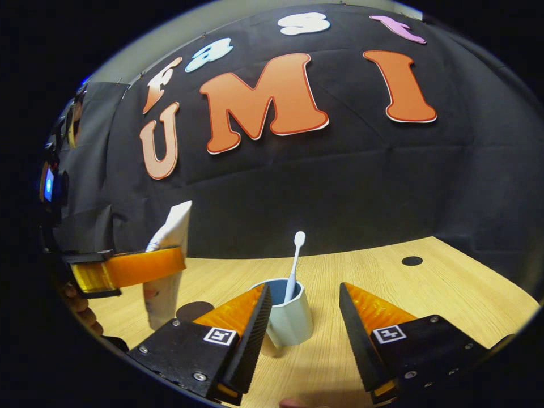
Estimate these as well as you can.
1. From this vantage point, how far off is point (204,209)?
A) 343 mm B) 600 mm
B
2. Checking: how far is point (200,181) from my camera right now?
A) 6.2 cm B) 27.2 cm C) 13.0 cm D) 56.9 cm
D
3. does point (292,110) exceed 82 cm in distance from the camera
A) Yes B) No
B
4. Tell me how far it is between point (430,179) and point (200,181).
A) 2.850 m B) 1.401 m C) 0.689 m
C
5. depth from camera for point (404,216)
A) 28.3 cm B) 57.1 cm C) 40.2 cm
C
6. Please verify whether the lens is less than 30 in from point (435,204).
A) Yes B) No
A
